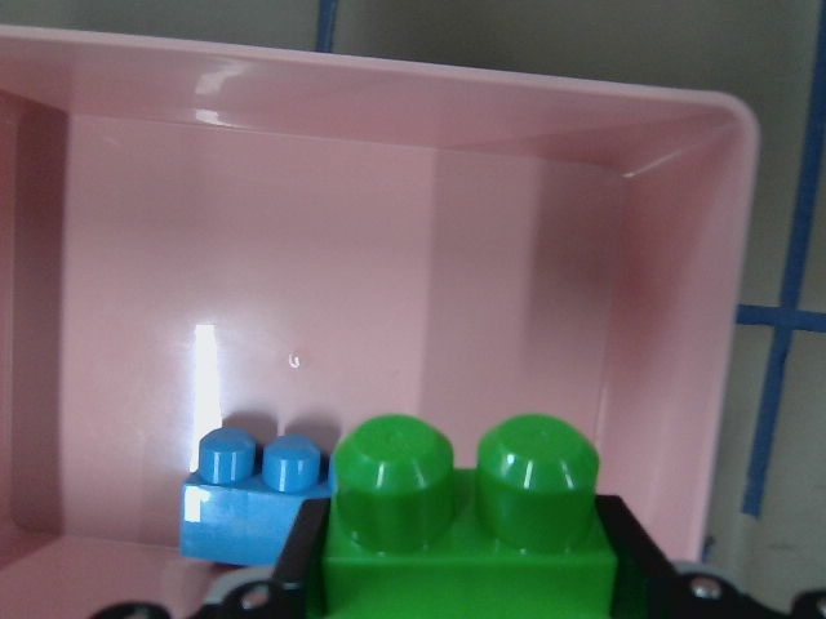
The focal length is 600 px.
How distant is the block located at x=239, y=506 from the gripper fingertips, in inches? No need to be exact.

6

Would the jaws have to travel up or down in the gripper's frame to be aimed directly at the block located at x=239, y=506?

down

